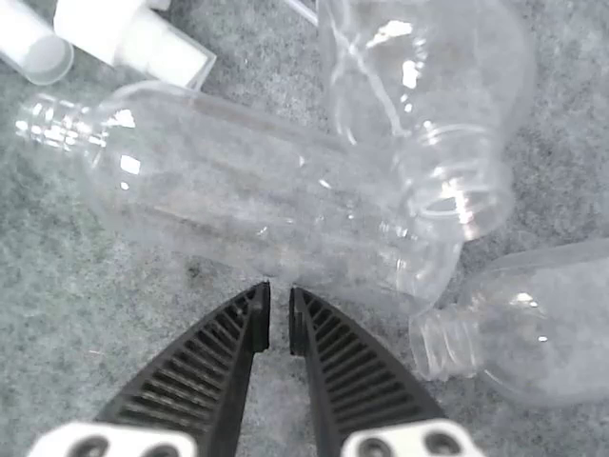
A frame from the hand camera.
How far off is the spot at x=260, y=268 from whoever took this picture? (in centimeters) 14.4 cm.
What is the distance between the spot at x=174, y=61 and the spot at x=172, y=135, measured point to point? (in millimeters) 26 mm.
